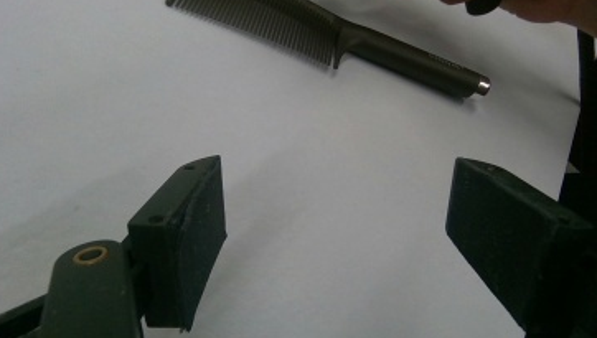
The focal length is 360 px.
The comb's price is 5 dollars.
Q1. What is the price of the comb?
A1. The comb's price is 5 dollars.

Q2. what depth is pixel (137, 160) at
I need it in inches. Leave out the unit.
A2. 5.9

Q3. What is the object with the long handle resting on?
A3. A white surface

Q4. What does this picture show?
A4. A dark comb with a handle lies on a white surface in front of a gripper's two dark jaws, with part of a hand at the top right.

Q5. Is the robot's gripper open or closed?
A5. It is open

